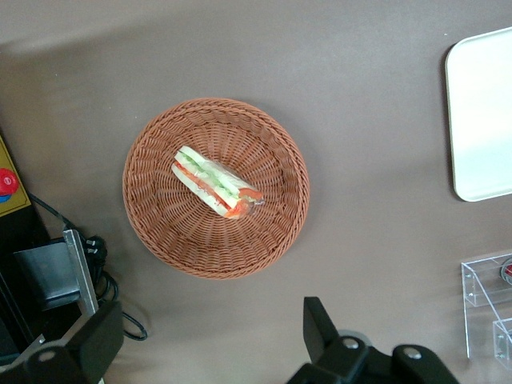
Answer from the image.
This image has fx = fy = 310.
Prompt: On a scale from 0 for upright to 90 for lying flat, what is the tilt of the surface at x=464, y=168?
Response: 89 degrees

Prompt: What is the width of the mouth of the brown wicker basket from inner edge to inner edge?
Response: 27.4 cm

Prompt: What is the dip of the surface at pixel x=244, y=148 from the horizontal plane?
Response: 9 degrees

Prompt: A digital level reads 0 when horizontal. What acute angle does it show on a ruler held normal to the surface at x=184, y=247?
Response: 34 degrees

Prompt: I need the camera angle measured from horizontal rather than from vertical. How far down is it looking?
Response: 76 degrees

